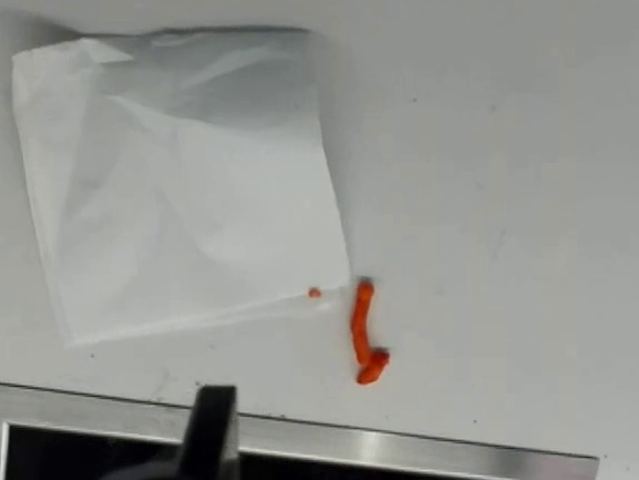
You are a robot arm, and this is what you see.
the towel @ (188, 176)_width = 122 mm
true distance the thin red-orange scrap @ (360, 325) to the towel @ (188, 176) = 96 mm
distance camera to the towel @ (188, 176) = 333 mm
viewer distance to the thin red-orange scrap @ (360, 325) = 354 mm
